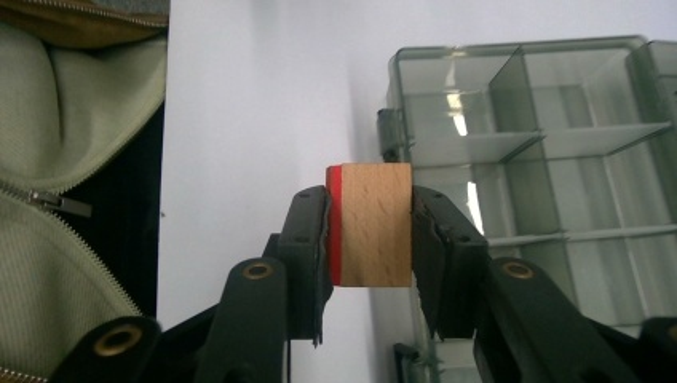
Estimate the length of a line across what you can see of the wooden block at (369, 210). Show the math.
Physical size ≈ 3.0 cm
Edge pixels: (369, 165), (369, 286)
Size in the image = 286 − 165 = 121 px
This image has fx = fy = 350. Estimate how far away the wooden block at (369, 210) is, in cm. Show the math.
Depth = focal length × physical size / size in the image = 350 × 3.0 / 121 = 8.7 cm
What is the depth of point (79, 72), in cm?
26.5
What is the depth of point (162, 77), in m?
0.277
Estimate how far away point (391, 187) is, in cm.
8.7
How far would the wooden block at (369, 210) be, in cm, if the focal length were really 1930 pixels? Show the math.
Depth = focal length × physical size / size in the image = 1930 × 3.0 / 121 = 47.9 cm
